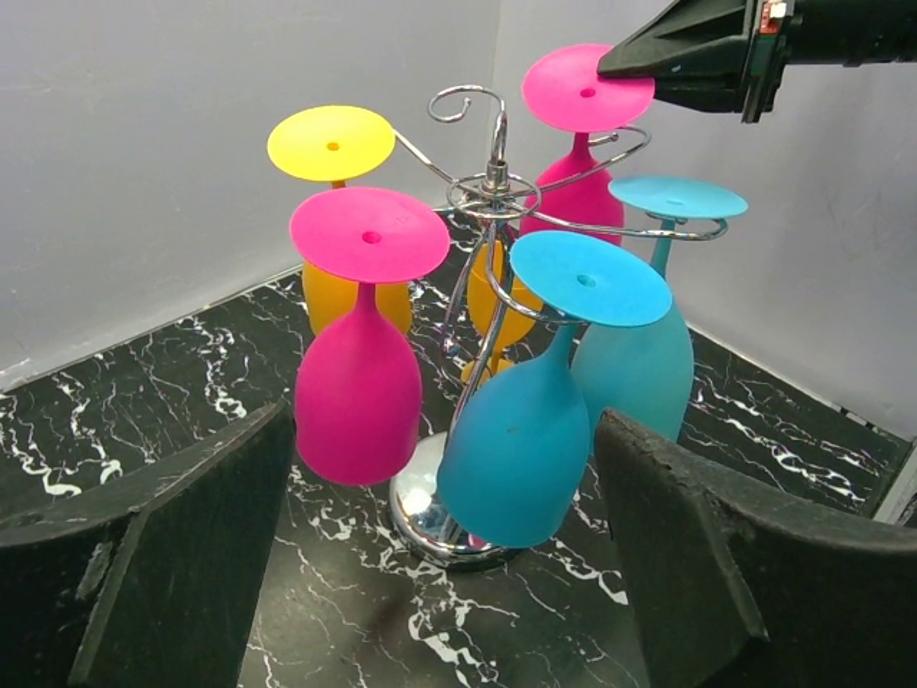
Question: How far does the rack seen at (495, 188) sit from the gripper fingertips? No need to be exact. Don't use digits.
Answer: Eight inches

